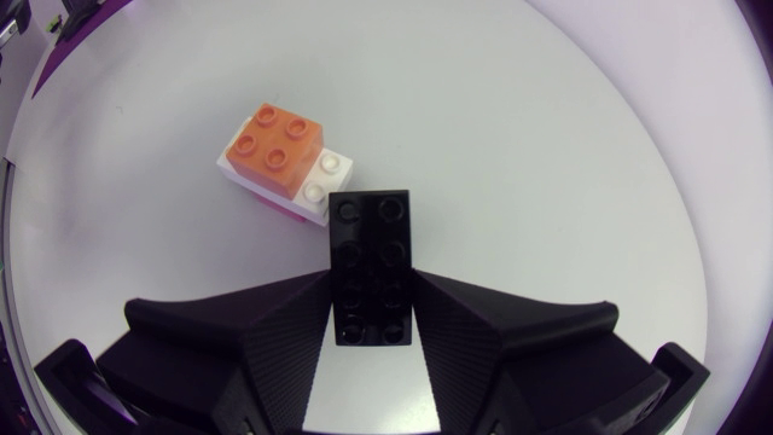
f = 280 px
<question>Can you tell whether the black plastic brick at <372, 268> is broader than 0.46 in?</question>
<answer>yep</answer>
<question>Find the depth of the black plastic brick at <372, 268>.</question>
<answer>3.8 in</answer>
